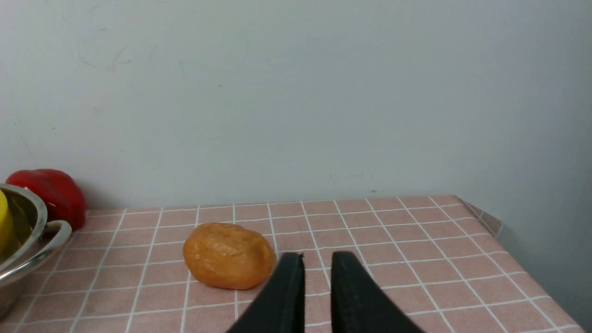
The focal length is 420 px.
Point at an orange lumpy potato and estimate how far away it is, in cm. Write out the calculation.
Pixel: (229, 257)
Edges: (224, 287), (234, 224)
Size in the image = √((234 − 224)² + (287 − 224)²) = 64 px
True size ≈ 6.3 cm
Depth = focal length × true size ÷ size in the image = 420 × 6.3 ÷ 64 = 41.3 cm
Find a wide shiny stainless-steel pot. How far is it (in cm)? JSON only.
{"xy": [15, 264], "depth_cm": 34.7}
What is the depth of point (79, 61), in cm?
50.8
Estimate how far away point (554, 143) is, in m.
0.631
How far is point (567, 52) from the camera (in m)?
0.567
